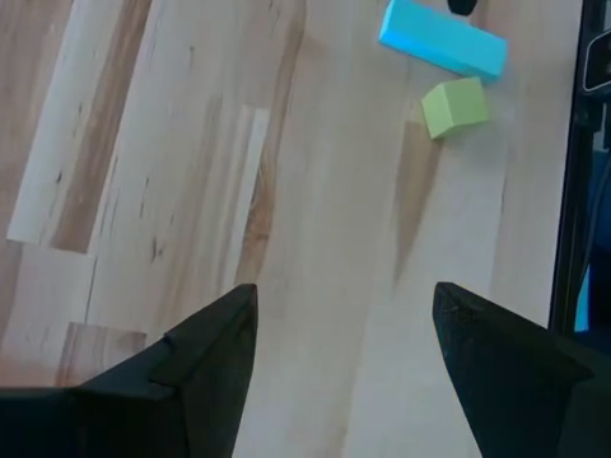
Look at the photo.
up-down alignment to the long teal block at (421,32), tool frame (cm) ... 8.9 up
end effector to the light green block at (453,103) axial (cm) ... 18.7
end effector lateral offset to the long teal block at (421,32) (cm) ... 6.5 right
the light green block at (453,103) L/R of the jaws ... right
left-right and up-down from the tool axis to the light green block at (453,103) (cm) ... 8.1 right, 4.3 up
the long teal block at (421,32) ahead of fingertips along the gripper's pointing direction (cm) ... 22.1
